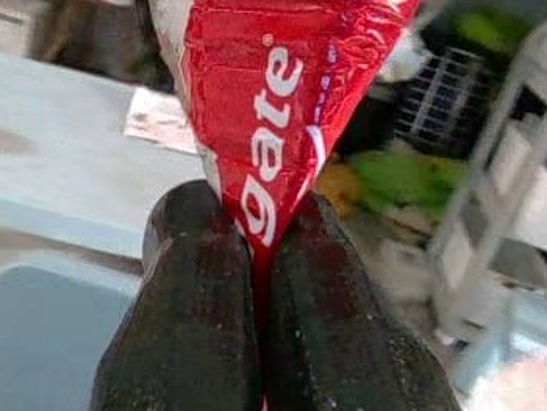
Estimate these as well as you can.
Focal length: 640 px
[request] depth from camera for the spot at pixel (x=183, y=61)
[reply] Maybe 8.9cm.
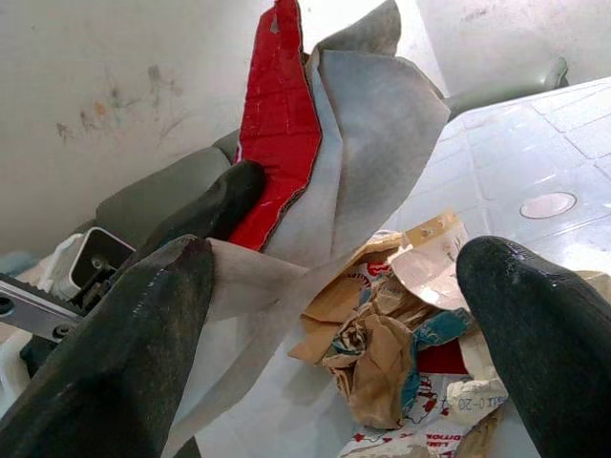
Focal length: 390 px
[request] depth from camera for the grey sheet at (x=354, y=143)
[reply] Maybe 12.9cm.
